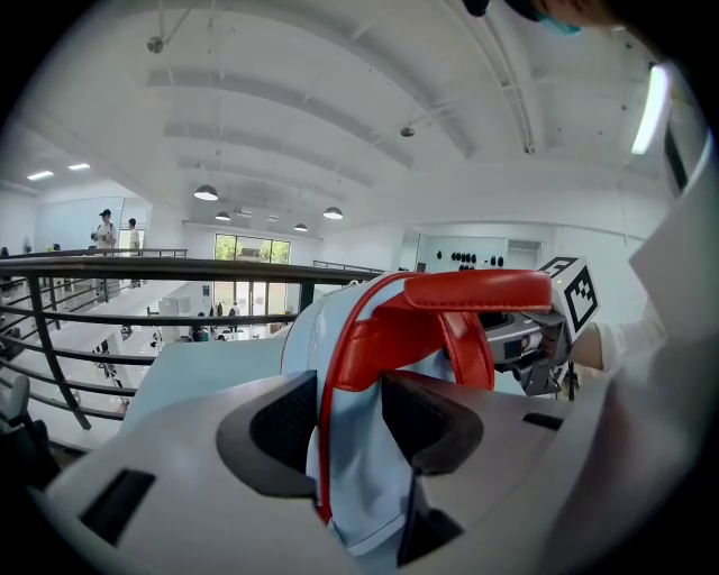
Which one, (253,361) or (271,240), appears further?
(271,240)

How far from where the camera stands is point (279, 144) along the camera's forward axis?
3.206 meters

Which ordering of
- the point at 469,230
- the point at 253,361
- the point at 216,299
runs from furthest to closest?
1. the point at 216,299
2. the point at 469,230
3. the point at 253,361

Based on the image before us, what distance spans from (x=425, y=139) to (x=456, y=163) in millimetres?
953

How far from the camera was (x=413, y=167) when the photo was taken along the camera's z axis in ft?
12.394

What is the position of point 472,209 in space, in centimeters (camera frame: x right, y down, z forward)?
(239.3, -164.7, 297.7)

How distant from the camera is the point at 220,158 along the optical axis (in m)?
3.236

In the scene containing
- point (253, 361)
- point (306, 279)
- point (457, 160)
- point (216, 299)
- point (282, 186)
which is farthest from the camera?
point (216, 299)

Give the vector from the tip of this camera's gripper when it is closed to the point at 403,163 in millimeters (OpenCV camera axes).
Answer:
(1142, -3192, 3522)

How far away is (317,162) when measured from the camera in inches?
153.01

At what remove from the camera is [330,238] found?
7312 millimetres

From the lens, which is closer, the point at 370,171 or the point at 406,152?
the point at 406,152

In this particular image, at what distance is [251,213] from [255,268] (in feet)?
22.825

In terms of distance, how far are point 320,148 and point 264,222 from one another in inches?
157.99

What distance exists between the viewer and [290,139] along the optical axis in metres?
3.097

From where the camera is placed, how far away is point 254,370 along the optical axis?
430 mm

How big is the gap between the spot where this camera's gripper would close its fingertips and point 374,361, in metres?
0.014

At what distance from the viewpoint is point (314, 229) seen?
727.3 centimetres

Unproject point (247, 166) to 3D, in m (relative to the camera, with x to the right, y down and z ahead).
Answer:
(-3.273, -3.603, 3.869)

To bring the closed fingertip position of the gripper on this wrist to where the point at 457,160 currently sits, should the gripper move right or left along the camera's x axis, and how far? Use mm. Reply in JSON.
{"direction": "right", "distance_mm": 2201}

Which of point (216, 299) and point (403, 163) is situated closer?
point (403, 163)

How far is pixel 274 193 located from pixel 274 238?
2.020 meters

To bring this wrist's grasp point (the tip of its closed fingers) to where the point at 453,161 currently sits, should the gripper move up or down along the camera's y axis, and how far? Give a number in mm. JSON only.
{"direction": "up", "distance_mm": 2926}

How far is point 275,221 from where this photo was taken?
20.851ft

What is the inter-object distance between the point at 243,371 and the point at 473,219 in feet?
13.377

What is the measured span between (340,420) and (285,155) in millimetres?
5090

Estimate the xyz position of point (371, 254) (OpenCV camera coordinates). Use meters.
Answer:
(0.440, -1.124, 5.596)
